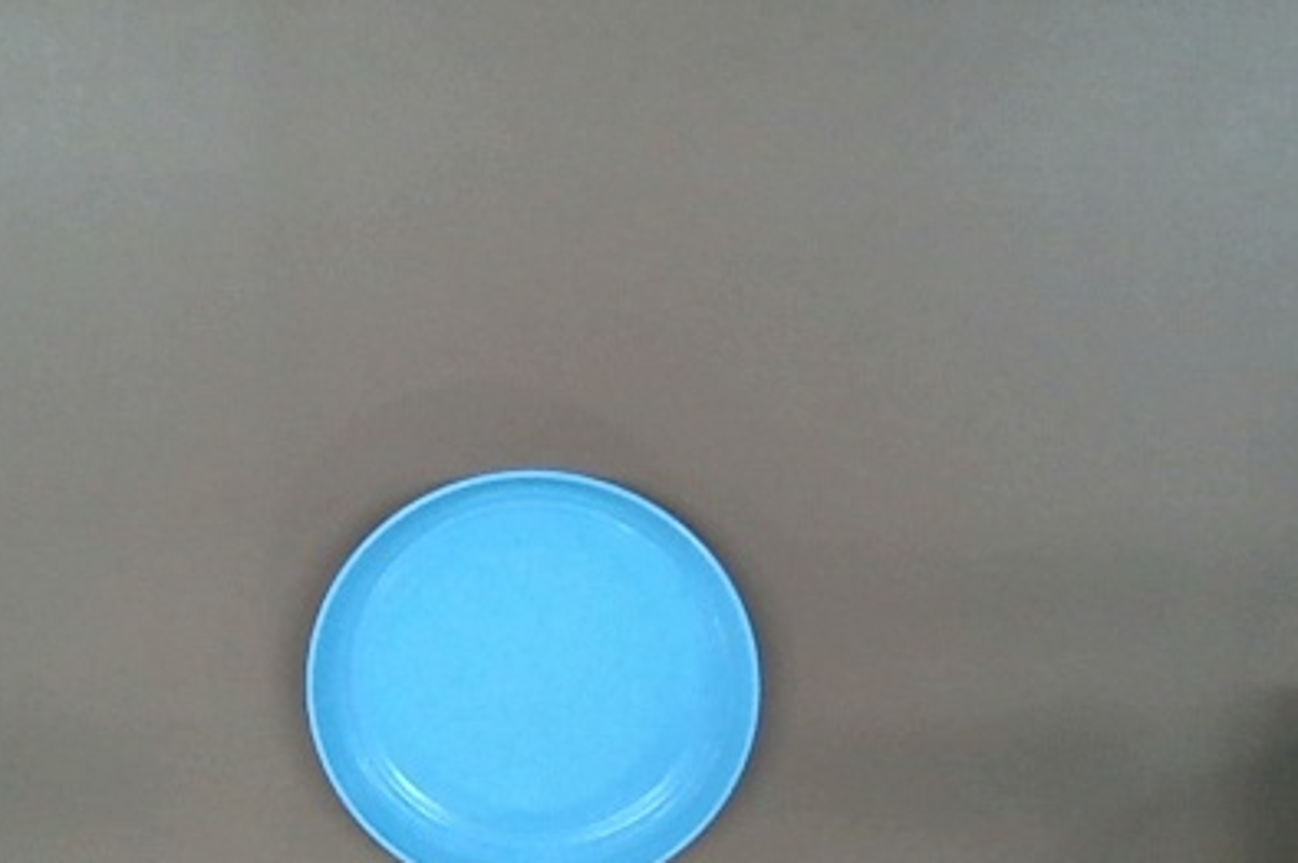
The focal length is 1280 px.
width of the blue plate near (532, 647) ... 20.2 centimeters
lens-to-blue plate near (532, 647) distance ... 57.8 centimeters
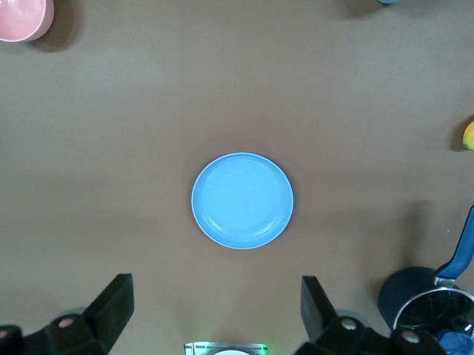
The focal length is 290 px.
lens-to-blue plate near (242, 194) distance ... 57.8 centimeters
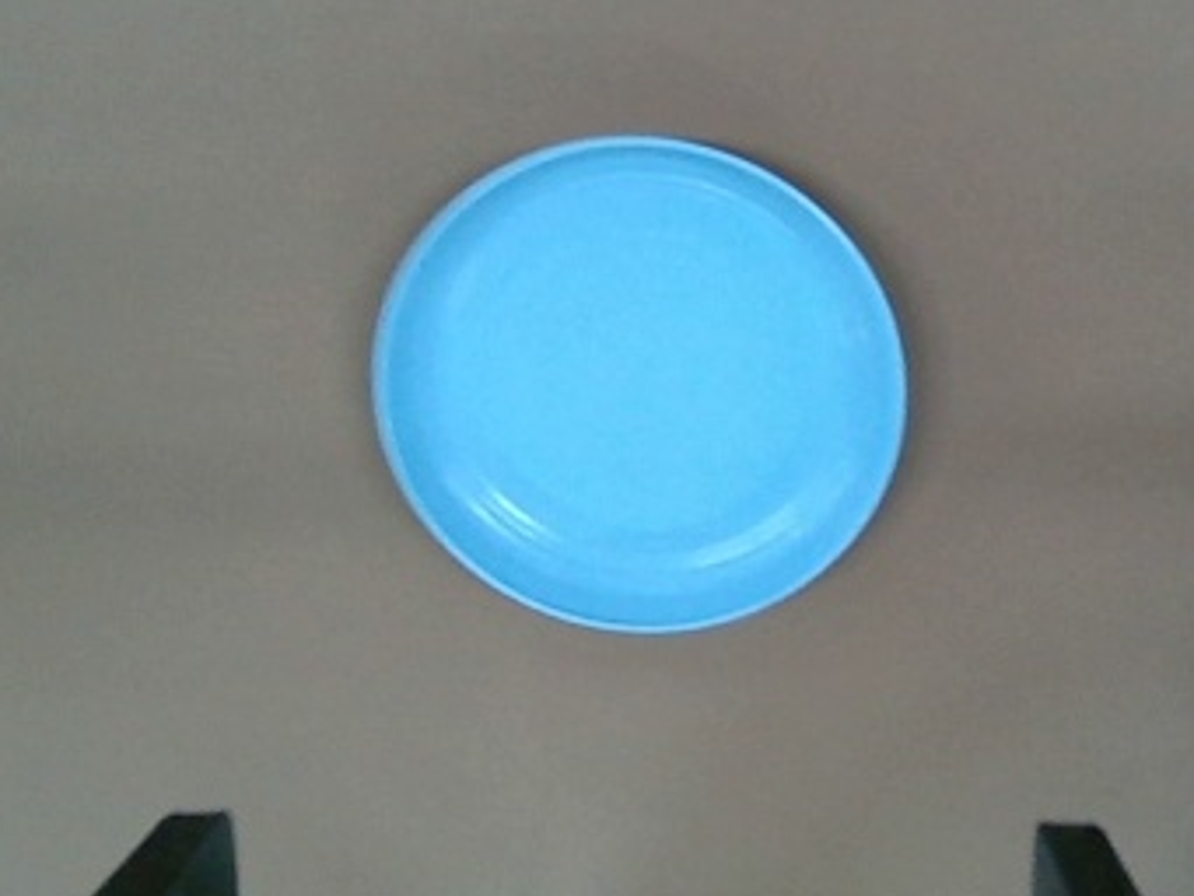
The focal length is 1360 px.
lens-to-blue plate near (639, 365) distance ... 52.8 centimeters
